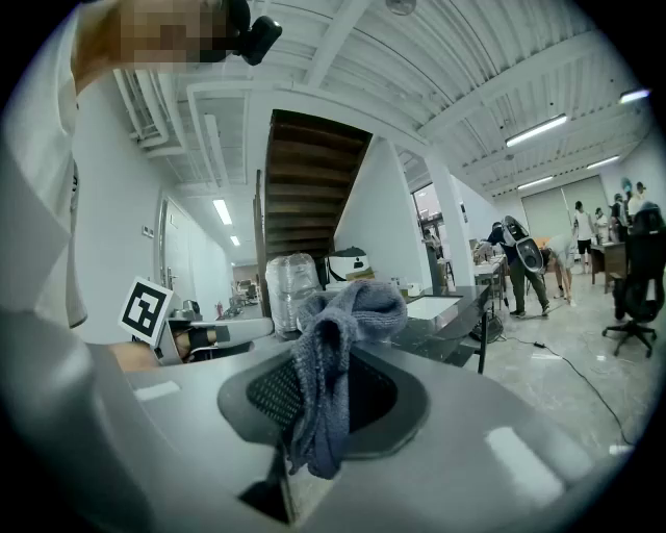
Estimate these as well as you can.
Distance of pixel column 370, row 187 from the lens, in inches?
about 79.9 inches
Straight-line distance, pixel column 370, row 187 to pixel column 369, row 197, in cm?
about 13.3 centimetres
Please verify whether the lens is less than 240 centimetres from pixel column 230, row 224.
no
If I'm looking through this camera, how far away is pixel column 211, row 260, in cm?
about 337.5 centimetres
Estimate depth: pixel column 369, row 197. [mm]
about 2065 millimetres
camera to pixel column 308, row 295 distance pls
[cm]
about 177.0 centimetres
